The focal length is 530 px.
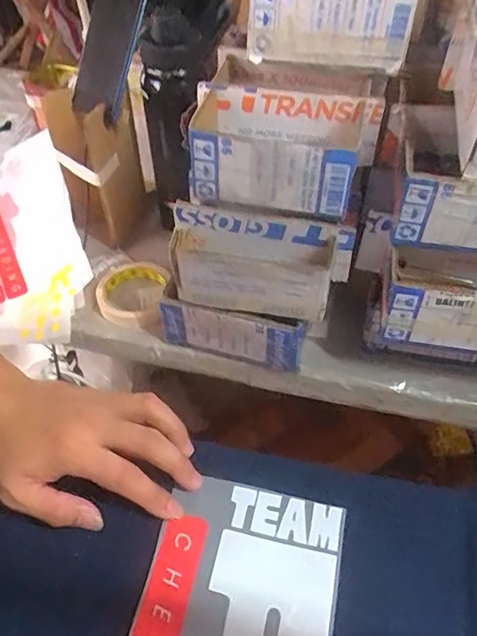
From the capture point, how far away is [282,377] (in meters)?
0.606

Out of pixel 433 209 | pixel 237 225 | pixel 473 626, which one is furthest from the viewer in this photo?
pixel 237 225

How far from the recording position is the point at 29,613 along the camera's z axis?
33.7cm

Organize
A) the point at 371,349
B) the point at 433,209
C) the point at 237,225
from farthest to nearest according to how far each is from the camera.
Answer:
the point at 371,349
the point at 237,225
the point at 433,209

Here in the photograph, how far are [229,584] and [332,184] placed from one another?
0.337 metres

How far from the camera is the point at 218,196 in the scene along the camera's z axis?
52.1cm

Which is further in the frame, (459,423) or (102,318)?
(102,318)

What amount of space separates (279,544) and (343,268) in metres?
0.307

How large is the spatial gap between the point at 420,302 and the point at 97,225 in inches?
17.13

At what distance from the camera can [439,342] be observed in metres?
0.509

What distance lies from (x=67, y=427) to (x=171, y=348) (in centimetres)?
27.8

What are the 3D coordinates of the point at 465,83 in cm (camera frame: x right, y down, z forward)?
(19.1, -19.8, 45.9)

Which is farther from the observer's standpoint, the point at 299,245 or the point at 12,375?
the point at 299,245

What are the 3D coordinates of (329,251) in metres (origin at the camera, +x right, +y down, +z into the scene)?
(0.091, -0.066, 0.533)

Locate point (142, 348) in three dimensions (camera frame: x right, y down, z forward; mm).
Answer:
(-115, 37, 633)

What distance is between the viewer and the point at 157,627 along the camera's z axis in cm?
31.3

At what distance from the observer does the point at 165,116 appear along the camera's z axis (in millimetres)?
641

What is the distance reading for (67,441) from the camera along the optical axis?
0.346m

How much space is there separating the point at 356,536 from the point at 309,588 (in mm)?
46

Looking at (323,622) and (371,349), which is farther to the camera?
(371,349)

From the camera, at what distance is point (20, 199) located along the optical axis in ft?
2.608

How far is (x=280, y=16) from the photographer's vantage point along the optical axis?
1.647 feet

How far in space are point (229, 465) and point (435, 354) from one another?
32.2 centimetres
